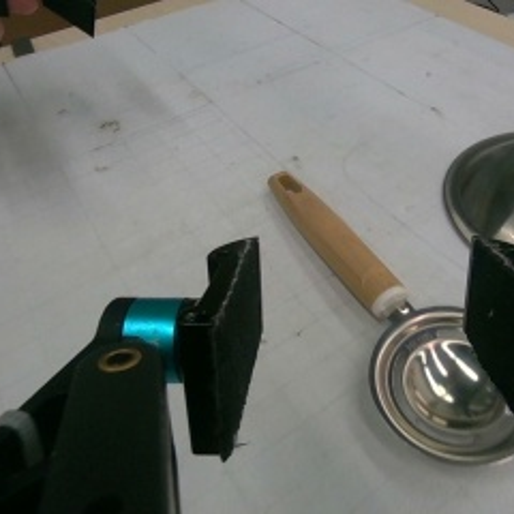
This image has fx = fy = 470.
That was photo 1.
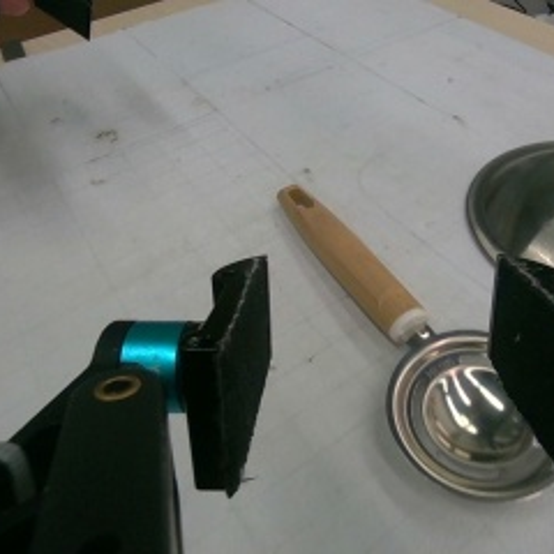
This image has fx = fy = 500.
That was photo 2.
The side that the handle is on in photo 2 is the right.
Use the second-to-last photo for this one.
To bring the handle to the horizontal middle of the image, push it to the left.
